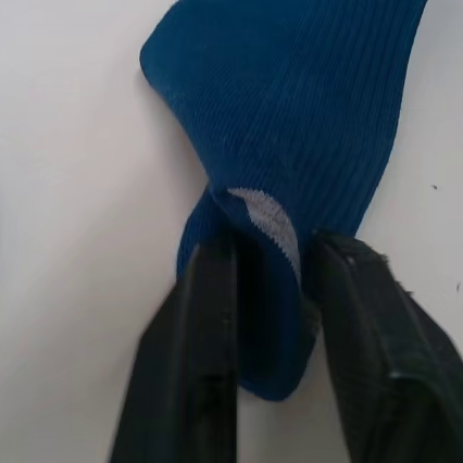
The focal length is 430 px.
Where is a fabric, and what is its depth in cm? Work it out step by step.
Position in the image: (276, 61)
Edge pixels: (172, 110), (380, 176)
Size in pixels = sqrt((380 - 172)**2 + (176 - 110)**2) = 218 px
Real size ~ 5.5 cm
Depth = focal length * real size / size in pixels = 430 * 5.5 / 218 = 10.8 cm
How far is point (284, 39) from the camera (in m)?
0.121
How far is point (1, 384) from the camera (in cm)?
8.8
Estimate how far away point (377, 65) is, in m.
0.118
